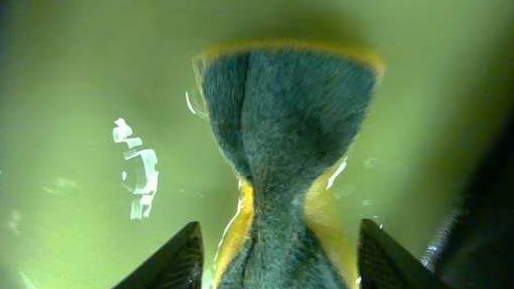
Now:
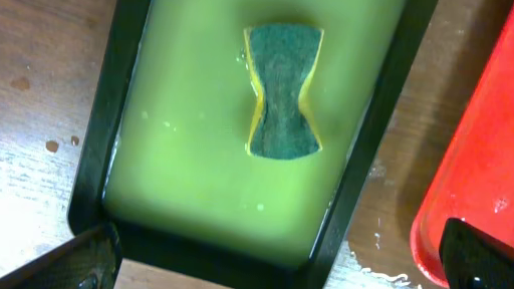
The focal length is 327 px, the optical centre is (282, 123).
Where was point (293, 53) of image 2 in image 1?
[305, 119]
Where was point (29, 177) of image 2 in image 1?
out of view
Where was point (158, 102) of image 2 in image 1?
[46, 185]
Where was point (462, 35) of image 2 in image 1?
out of view
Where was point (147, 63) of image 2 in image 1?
[17, 113]
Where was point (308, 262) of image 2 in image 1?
out of view
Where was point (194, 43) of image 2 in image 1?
[105, 76]
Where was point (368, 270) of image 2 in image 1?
out of view
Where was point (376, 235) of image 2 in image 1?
out of view
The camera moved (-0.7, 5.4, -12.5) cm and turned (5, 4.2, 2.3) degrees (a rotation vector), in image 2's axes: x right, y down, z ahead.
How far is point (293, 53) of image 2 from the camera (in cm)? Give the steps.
Same point in image 1: (305, 119)
Lens distortion: small
Without the rotation = (305, 119) rotated by (-5, -4.2, -2.3) degrees = (281, 147)
Disparity in y = 147 - 53 = 94 px
Pixels from centre = 147 - 123 = 24 px
Depth = (focal length * move down - pixels from centre * move ahead) / disparity = (327 * 5.4 - 24 * (-12.5)) / 94 = (1765.8 - (-300)) / 94 = 2065.8 / 94 = 22.0 cm
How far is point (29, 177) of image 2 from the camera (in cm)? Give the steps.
Same point in image 1: out of view, so can't triangulate
Estimated depth ≈ 25.2 cm
